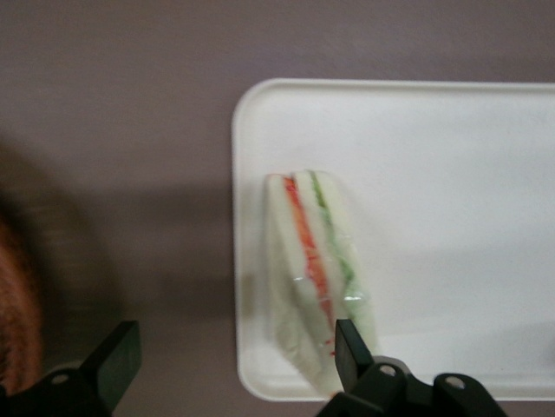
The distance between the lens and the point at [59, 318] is 284mm.
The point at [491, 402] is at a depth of 91mm.
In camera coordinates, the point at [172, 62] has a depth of 241mm.
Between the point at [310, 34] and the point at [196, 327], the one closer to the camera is the point at [310, 34].
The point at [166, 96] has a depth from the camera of 247mm.
